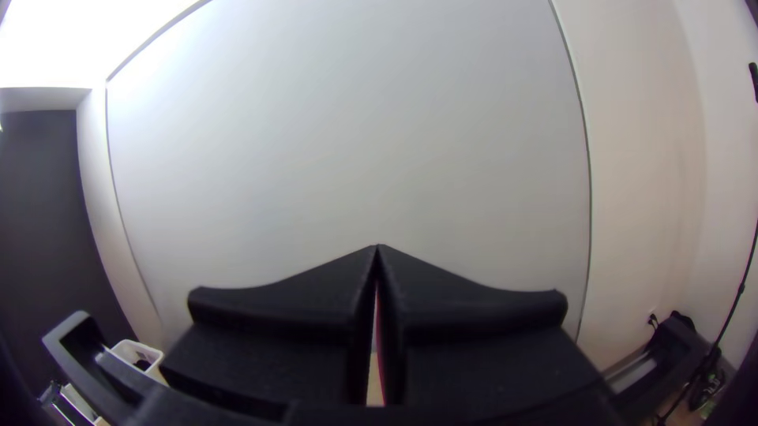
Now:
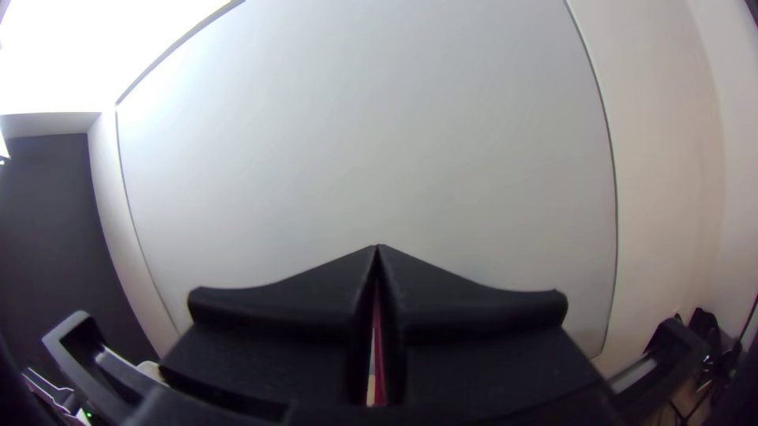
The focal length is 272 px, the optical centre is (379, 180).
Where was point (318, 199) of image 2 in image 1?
[298, 184]
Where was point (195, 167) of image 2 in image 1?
[181, 149]
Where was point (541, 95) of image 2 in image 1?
[519, 93]
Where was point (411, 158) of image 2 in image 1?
[389, 147]
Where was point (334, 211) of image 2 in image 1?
[312, 195]
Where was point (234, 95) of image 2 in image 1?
[222, 80]
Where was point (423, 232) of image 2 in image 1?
[398, 219]
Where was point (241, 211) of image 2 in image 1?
[223, 193]
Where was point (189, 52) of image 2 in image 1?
[182, 37]
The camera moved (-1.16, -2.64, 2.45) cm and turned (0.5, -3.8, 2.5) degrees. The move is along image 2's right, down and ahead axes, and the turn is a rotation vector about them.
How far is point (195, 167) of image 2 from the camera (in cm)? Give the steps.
Same point in image 1: (181, 149)
Lens distortion: too large to triangulate
Depth by eye ≈ 75.7 cm
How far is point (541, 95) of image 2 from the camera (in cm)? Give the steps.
Same point in image 1: (519, 93)
Lens distortion: too large to triangulate
Depth by eye ≈ 58.0 cm
